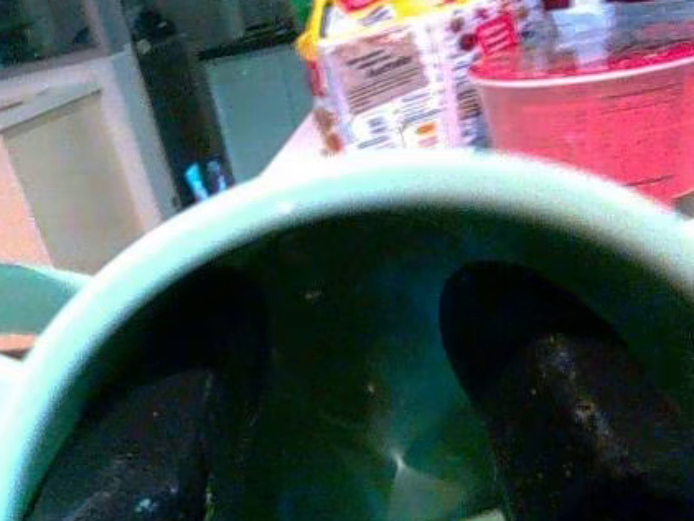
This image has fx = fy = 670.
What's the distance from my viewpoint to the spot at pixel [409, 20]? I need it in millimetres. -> about 394 millimetres
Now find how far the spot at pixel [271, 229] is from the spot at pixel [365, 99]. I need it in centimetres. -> about 35.1 centimetres
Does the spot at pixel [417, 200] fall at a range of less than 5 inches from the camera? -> yes
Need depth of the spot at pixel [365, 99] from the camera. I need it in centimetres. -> about 40.3 centimetres
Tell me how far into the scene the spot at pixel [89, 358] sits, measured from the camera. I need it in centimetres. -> about 6.5 centimetres
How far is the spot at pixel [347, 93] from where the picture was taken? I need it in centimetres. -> about 40.0 centimetres
